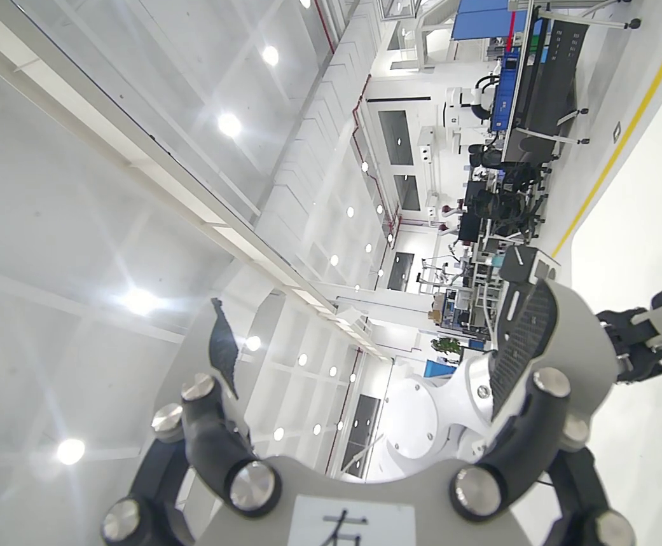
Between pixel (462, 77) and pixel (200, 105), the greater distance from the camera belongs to pixel (462, 77).
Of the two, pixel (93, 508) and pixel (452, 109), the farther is pixel (452, 109).
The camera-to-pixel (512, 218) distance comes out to 4.2 metres.
